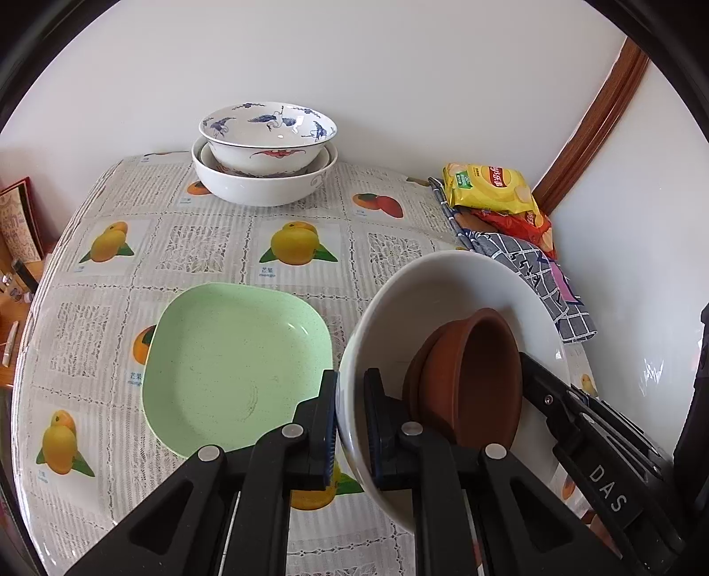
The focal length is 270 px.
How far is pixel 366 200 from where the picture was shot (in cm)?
39.5

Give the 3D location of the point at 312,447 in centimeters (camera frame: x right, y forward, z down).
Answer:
(-1.1, 7.2, 4.0)

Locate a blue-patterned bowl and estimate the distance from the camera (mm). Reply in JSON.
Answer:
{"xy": [268, 138], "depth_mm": 345}

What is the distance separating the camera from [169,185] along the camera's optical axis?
302mm

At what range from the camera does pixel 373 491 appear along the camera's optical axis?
67 millimetres

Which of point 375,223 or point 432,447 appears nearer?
point 432,447

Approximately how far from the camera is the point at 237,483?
61 mm

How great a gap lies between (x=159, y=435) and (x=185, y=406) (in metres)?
0.042

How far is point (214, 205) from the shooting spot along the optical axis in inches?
12.00

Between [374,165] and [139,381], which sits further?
[374,165]

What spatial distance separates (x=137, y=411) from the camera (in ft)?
0.549

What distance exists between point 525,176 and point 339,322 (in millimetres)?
635

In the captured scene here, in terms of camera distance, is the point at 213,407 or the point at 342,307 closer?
the point at 213,407

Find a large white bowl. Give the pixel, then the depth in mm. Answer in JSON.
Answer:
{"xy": [448, 293], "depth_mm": 120}

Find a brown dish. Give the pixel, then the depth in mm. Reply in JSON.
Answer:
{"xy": [474, 377], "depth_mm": 119}

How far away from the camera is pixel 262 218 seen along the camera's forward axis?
12.34 inches

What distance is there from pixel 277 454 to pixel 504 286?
0.405 feet

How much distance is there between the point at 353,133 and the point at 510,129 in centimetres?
34.7

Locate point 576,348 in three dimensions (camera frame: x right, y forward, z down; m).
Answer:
(0.434, 0.385, 0.075)

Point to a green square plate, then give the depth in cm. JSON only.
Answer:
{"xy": [235, 363], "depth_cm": 20.7}

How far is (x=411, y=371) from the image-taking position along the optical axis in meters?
0.099
